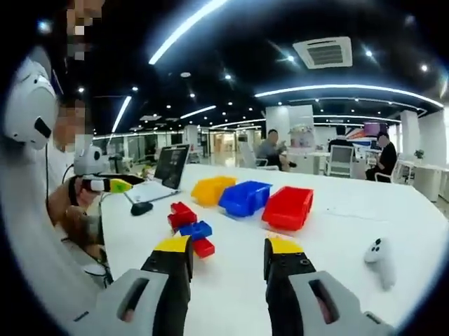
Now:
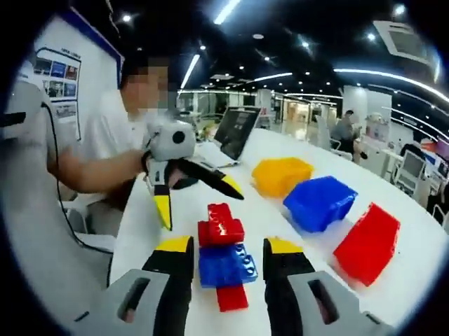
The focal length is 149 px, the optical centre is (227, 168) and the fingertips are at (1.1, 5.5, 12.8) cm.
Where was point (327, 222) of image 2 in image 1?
[253, 207]
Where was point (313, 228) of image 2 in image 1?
[244, 213]
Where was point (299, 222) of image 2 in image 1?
[233, 212]
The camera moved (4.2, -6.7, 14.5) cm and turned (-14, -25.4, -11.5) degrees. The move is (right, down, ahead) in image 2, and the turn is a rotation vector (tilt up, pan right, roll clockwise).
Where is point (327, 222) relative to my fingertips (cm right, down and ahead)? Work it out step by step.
Match in image 1: (253, 207)
Lens distortion: too large to triangulate
Estimated depth: about 24.9 cm
Right of the camera: about 21.4 cm
Down from the camera: about 11.6 cm
Offset = (right, down, depth) - fingertips = (21.4, 11.6, 24.9) - (1.1, 5.5, 12.8) = (20.3, 6.1, 12.1) cm
If I closed now, would that point be between the fingertips? no
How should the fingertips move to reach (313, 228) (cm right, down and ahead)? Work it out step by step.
Match in image 1: (244, 213)
Lens distortion: too large to triangulate
Estimated depth: about 24.8 cm
Right of the camera: about 17.6 cm
Down from the camera: about 12.2 cm
Offset = (right, down, depth) - fingertips = (17.6, 12.2, 24.8) - (1.1, 5.5, 12.8) = (16.5, 6.7, 12.0) cm
If I closed now, would that point be between the fingertips? no
